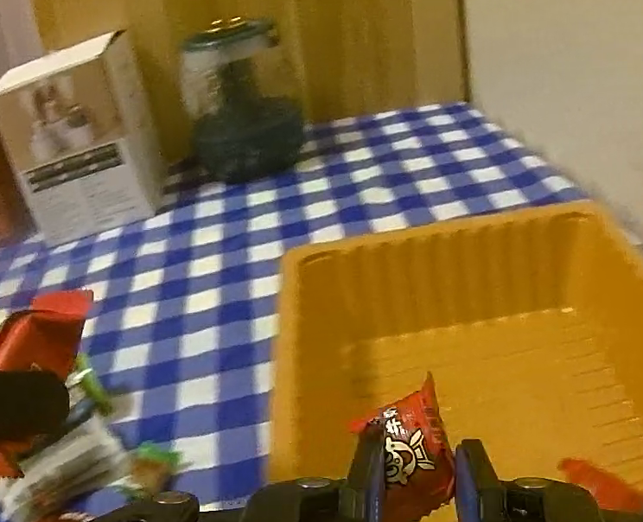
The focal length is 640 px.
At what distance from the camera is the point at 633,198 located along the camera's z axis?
0.468 metres

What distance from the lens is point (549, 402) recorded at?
0.343 meters

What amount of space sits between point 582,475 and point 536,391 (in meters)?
0.096

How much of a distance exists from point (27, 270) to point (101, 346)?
202mm

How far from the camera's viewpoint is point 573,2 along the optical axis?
0.488 m

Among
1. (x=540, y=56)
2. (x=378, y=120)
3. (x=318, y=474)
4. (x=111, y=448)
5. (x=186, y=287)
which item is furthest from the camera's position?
(x=378, y=120)

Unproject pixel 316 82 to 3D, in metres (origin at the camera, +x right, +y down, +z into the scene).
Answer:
(-0.009, -0.217, 0.768)

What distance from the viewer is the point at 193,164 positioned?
76.6 cm

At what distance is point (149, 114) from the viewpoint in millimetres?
726

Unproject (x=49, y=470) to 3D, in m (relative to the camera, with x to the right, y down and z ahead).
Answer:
(-0.163, 0.118, 0.342)

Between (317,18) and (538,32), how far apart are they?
275mm

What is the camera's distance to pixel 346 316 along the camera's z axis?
0.419m

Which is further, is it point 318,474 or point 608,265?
point 608,265

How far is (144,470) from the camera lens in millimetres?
343

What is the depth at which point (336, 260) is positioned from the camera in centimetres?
40.8

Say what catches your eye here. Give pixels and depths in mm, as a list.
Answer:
- orange tray (297,358): 329 mm
- small red candy packet (411,451): 138 mm

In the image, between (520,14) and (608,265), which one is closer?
(608,265)

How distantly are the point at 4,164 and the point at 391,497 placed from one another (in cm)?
68.0
